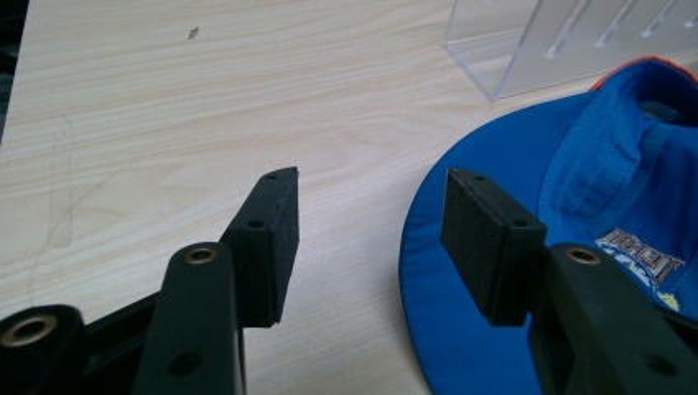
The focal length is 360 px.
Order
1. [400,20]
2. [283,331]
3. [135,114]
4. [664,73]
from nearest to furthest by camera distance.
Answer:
1. [283,331]
2. [664,73]
3. [135,114]
4. [400,20]

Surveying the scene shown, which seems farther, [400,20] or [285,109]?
[400,20]

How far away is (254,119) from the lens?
0.214 metres

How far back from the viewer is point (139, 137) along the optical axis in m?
0.201

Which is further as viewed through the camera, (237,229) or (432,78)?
(432,78)

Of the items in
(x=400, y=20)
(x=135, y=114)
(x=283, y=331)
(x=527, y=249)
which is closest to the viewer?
(x=527, y=249)

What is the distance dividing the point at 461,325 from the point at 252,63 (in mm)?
207

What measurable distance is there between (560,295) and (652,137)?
0.548 ft

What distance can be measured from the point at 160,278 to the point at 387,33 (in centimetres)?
22.7

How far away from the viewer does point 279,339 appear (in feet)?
0.477

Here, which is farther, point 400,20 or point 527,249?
point 400,20

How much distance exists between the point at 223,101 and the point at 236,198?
75 millimetres

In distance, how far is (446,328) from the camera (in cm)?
14.4

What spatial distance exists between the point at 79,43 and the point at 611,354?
32.5 centimetres

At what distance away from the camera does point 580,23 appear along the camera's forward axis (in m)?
0.200

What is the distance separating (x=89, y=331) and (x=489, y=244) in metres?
0.081

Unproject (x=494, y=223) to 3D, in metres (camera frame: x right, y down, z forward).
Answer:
(0.032, 0.006, 0.079)

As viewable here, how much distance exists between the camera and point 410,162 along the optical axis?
0.661ft

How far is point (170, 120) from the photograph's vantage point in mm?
210

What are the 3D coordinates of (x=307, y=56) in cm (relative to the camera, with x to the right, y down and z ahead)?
(-3.0, -9.9, 25.0)

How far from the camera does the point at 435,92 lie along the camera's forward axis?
235 millimetres

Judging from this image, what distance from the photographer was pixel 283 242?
8.8 centimetres

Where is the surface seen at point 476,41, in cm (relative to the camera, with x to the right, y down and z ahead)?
(9.6, -11.7, 26.7)
